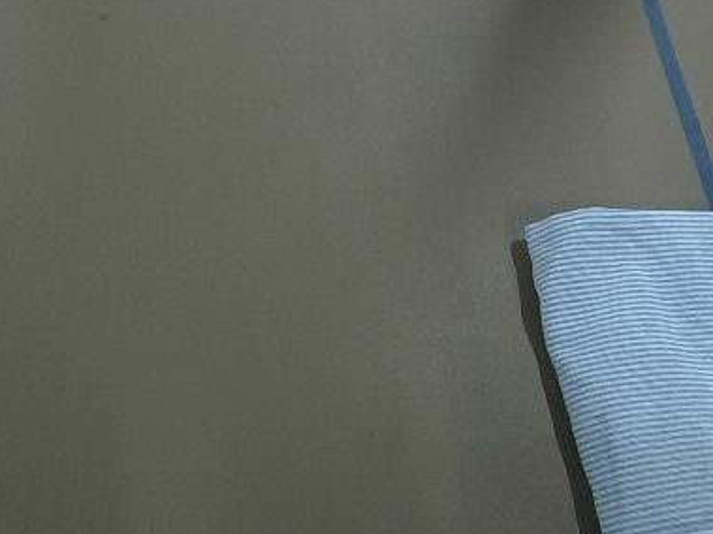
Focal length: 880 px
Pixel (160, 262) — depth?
Looks like 32.3 cm.
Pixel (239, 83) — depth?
Looks like 36.8 cm.
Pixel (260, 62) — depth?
Looks like 37.6 cm.
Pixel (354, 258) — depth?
Looks like 34.4 cm.
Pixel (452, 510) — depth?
Looks like 30.7 cm.
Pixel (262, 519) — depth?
Looks like 29.0 cm.
